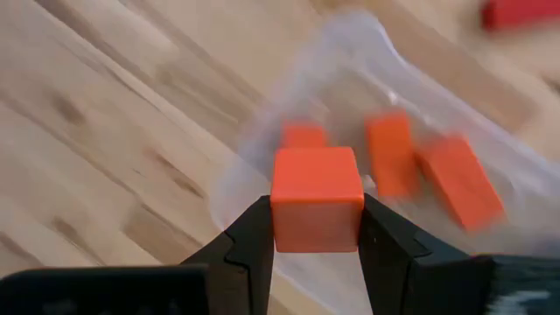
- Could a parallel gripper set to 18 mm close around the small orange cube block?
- no
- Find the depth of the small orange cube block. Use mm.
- about 92 mm
